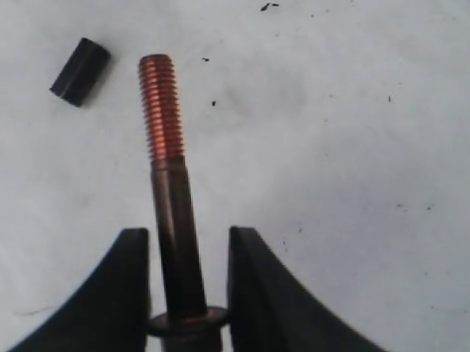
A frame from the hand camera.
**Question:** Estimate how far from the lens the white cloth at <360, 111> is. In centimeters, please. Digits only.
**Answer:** 25.9

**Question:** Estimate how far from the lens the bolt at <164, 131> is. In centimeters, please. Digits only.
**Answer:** 11.8

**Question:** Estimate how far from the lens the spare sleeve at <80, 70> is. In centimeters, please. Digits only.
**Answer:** 24.3

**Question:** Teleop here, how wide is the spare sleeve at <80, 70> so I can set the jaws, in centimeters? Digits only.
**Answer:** 1.8

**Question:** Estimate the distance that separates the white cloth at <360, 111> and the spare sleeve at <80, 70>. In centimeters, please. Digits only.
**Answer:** 14.7

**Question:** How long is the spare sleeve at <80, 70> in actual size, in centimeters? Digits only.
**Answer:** 3.3

